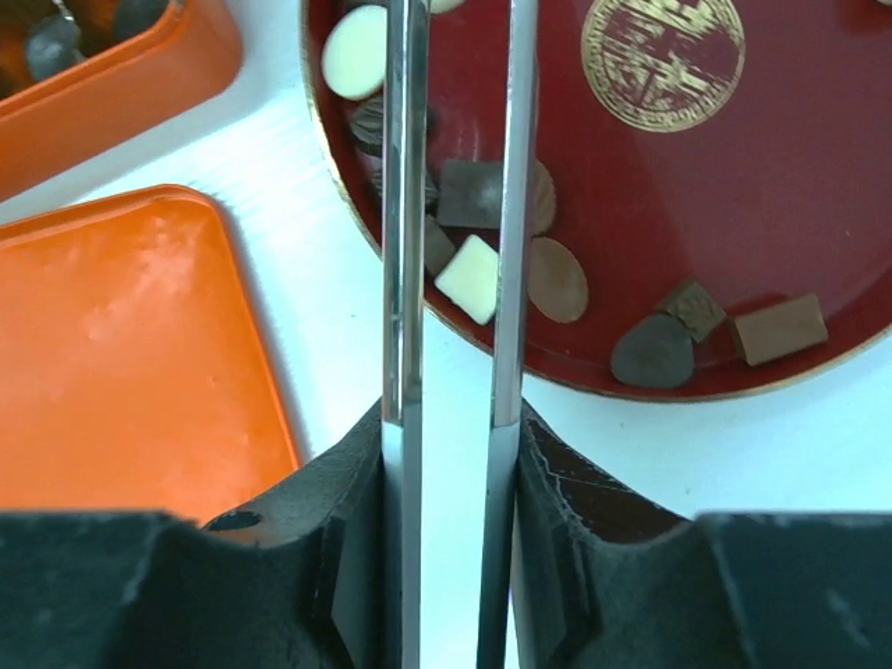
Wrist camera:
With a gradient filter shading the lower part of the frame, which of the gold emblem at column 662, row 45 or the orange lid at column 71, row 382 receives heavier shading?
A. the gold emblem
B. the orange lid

B

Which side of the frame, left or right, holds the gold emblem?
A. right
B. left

A

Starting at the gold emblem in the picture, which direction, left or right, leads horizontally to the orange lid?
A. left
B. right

A

